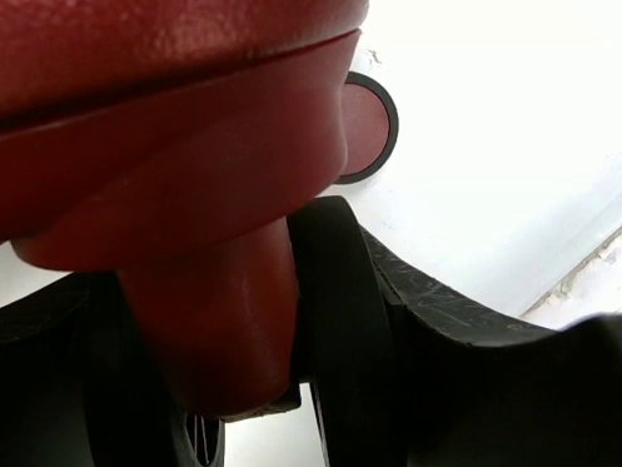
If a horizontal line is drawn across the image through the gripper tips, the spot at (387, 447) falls below it.
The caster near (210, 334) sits 0.088 m from the camera.
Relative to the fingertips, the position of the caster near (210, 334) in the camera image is lower.
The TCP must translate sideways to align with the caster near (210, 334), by 0.006 m left.
